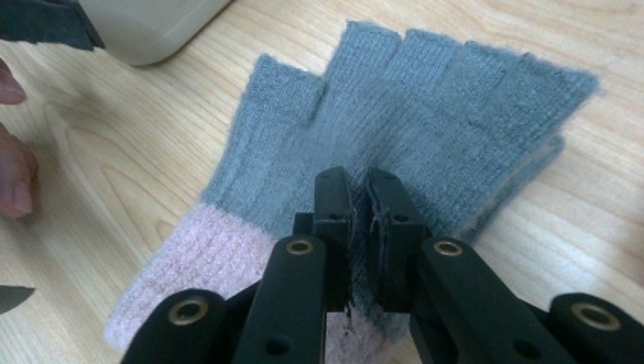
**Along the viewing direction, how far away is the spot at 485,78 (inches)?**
~4 inches.

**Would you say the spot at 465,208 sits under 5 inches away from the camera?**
Yes.

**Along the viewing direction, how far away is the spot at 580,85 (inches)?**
~3 inches.

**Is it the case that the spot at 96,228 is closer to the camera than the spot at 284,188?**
No.

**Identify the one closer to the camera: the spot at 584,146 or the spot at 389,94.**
The spot at 389,94.

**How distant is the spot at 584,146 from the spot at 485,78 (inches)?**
~3 inches.

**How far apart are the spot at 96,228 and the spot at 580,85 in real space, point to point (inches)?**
~8 inches.

